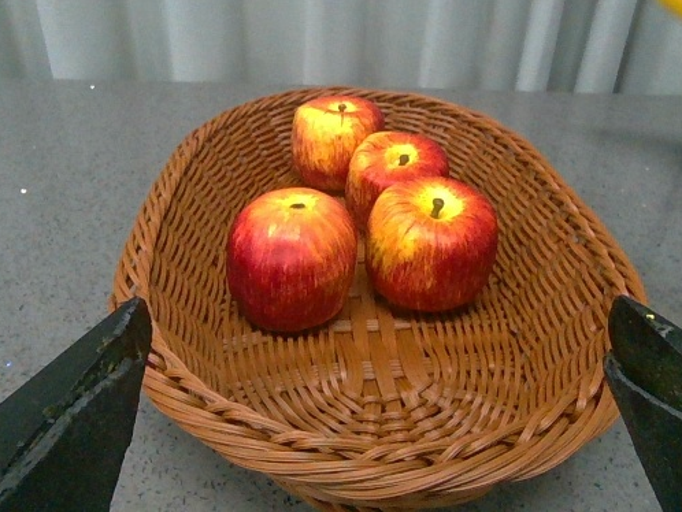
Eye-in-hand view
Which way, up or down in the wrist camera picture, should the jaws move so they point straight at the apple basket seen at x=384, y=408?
down
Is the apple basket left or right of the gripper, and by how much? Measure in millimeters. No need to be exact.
20 mm to the right
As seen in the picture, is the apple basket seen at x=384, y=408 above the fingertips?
nope
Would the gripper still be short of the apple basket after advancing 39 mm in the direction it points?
yep
